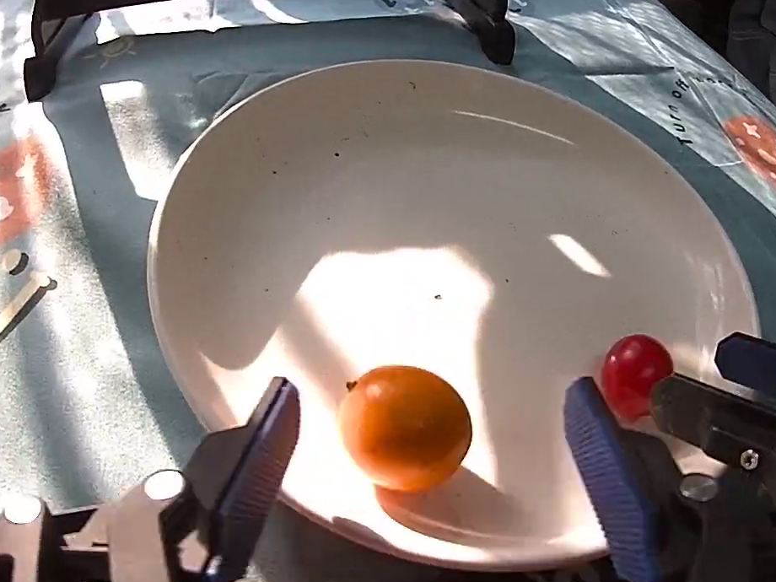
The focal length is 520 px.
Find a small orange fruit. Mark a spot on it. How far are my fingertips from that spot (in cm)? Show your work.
Where the fingertips would meet: pixel (429, 386), depth ≈ 13.1 cm
Small orange fruit: pixel (404, 425), depth ≈ 12.5 cm
Ahead = object depth − fingertip depth = 12.5 − 13.1 = -0.6 cm
Right of the fingertips ≈ -0.6 cm
Down from the fingertips ≈ 0.9 cm
Total distance = √(ahead² + right² + down²) = √((-0.6)² + (-0.6)² + 0.9²) = 1.2 cm
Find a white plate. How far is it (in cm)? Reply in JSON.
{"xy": [465, 223], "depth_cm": 24.1}
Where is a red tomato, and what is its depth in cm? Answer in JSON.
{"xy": [638, 361], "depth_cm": 17.4}
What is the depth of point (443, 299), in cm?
21.0
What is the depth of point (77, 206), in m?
0.20
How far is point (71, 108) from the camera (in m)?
0.24
